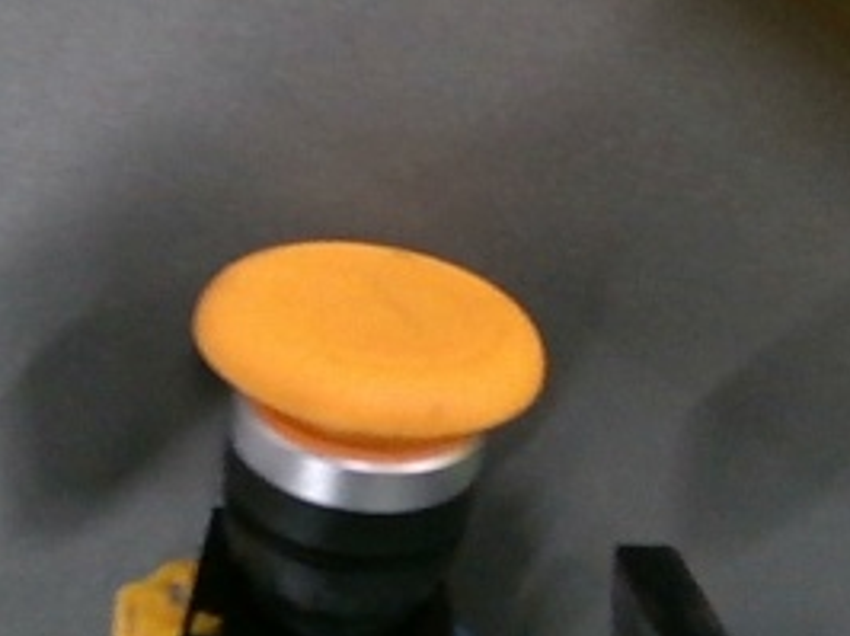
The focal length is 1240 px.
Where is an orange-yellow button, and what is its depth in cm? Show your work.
Position in the image: (375, 343)
Opposite edges: (199, 343), (538, 343)
Apparent span = 538 - 199 = 339 px
Actual span ≈ 3.7 cm
Distance = focal length · actual span / apparent span = 1240 · 3.7 / 339 = 13.5 cm
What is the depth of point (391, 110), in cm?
15.2
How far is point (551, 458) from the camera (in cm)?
16.2
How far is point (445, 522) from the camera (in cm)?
13.7
